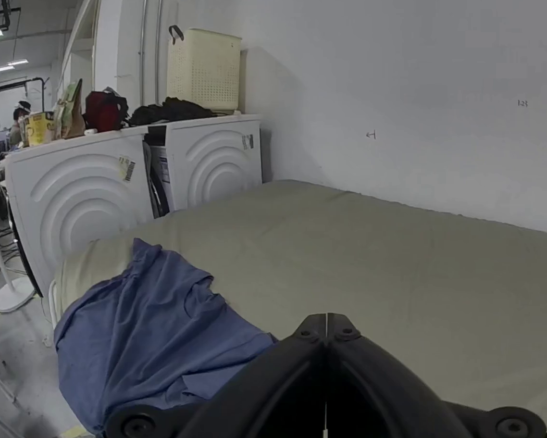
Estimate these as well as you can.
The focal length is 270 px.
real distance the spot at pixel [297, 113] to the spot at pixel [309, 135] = 0.146 m
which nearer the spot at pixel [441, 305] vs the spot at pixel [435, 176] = The spot at pixel [441, 305]
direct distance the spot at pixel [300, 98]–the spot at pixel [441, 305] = 1.239 m
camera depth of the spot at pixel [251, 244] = 0.762 m
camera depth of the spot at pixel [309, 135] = 1.391 m
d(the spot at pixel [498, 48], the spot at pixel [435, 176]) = 0.607 m
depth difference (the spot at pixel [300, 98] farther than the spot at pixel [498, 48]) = 0.722 m
